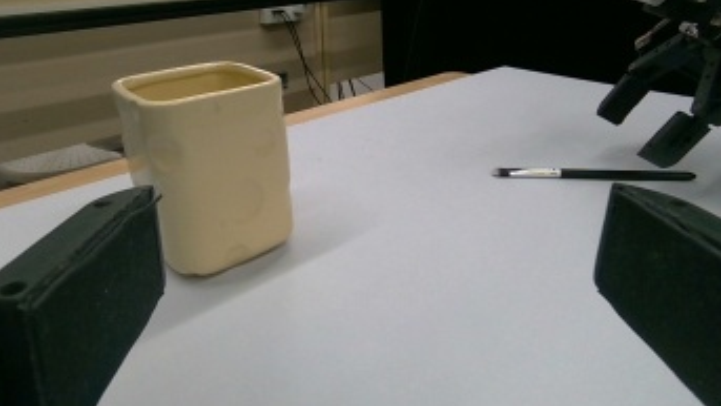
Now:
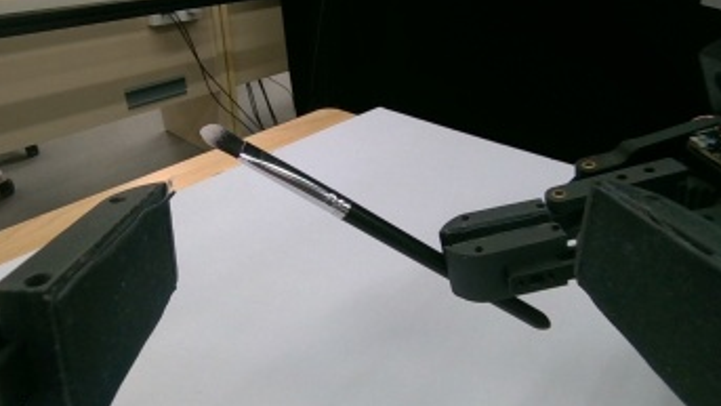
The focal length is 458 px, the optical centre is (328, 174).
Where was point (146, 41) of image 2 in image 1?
[257, 38]
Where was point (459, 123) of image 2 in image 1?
hidden
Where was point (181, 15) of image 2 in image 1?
[290, 15]
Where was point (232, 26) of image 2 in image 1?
[331, 28]
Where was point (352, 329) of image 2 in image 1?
[539, 176]
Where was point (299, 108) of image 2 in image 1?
hidden
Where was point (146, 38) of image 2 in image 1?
[258, 36]
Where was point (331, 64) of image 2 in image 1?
[423, 62]
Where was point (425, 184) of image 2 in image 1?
[568, 108]
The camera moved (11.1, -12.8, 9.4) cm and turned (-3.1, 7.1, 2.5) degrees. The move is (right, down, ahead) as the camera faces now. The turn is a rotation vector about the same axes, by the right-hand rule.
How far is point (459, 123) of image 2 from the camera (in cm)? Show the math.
Match in image 1: hidden, so can't triangulate
Depth by eye ≈ 142.4 cm
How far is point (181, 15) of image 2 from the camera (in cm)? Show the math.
Match in image 1: (290, 15)
Lens distortion: small
With the camera's turn undone = (290, 15) rotated by (3.1, -7.1, -2.5) degrees = (223, -14)
Shift in x = 223 − 181 = 42 px
Pixels from centre = 223 − 328 = -105 px
Depth = (focal length × move right − pixels from centre × move ahead) ÷ shift = (458 × 11.1 − (-105) × 9.4) ÷ 42 = (5083.8 − (-987)) ÷ 42 = 6070.8 ÷ 42 = 144.5 cm
